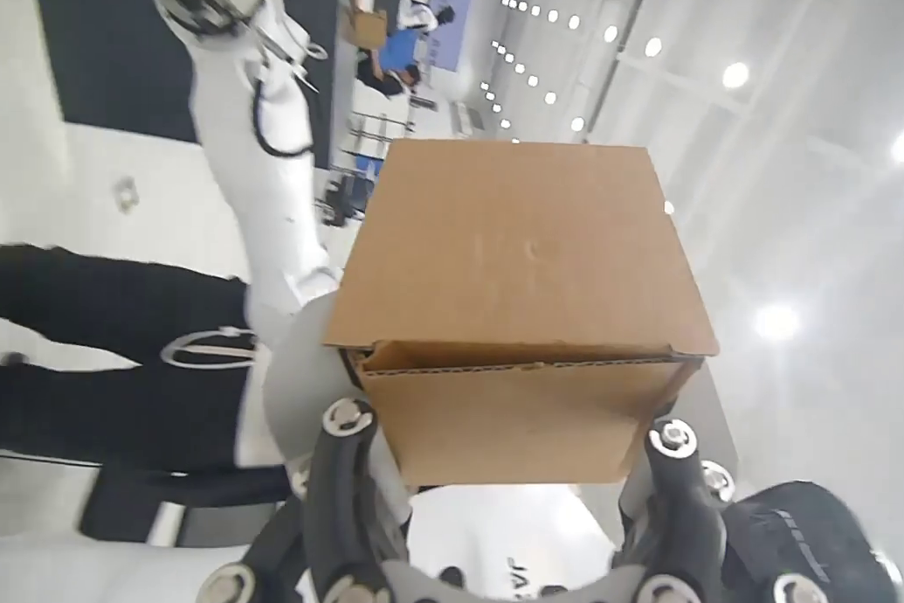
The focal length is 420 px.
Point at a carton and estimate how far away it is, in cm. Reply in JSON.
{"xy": [518, 300], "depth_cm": 9.5}
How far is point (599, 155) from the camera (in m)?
0.128
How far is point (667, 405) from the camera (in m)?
0.103
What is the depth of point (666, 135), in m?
6.735
